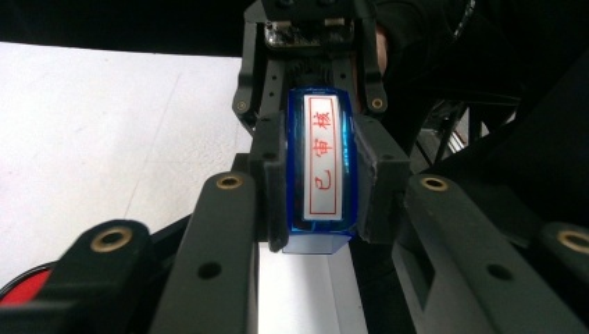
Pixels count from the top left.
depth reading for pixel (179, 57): 47.4cm.
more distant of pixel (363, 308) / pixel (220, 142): Pixel (220, 142).
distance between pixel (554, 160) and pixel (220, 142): 32.2cm.
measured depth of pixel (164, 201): 28.4cm.
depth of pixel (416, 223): 7.5cm.
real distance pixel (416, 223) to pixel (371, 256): 20.7cm.
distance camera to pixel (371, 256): 26.7cm.
